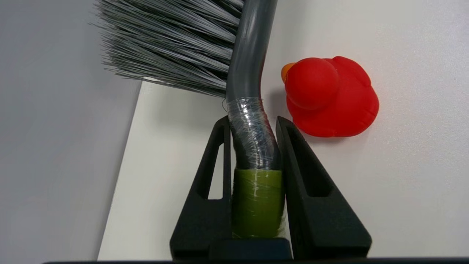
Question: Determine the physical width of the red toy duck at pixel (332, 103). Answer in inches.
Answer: 1.9

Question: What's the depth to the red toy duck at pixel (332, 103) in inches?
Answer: 5.1

